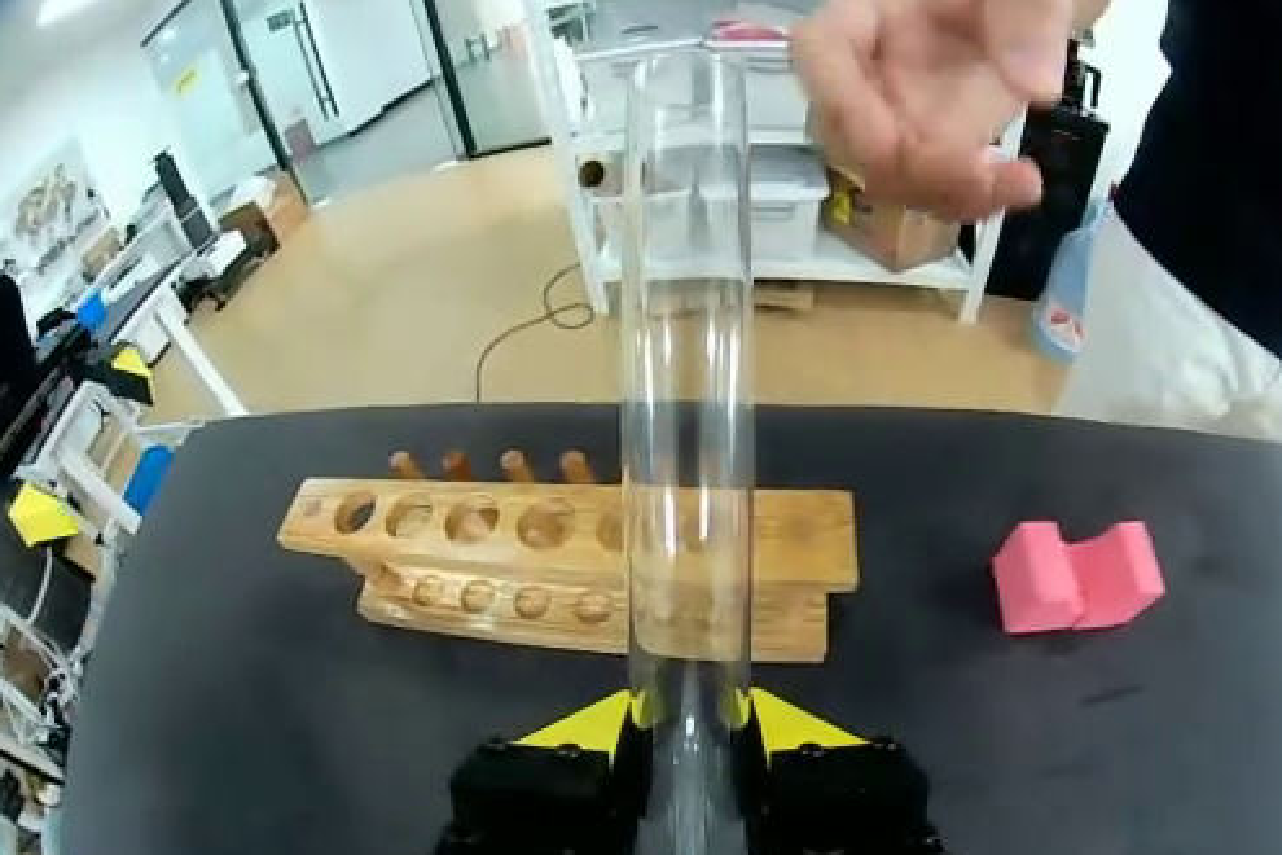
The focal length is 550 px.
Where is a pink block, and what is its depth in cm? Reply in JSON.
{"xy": [1037, 586], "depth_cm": 20.8}
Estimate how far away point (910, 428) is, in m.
0.309
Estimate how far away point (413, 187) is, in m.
2.565
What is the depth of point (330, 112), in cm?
262.8
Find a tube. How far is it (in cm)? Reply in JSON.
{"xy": [685, 301], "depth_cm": 8.5}
